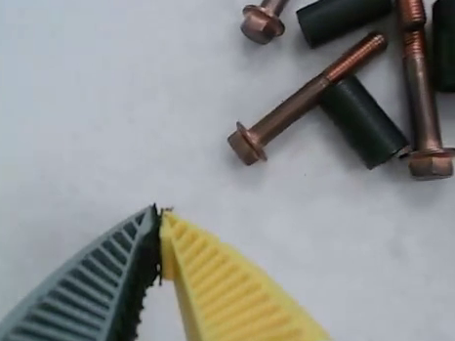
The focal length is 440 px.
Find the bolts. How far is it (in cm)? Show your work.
Pixel: (306, 98)
Edges: (237, 155), (360, 40)
Size in pixels = √((360 − 237)² + (155 − 40)²) = 168 px
Actual size ≈ 7.1 cm
Distance = focal length × actual size ÷ size in pixels = 440 × 7.1 ÷ 168 = 18.6 cm
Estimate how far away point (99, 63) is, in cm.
24.4
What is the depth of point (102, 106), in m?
0.240
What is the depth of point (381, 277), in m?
0.175
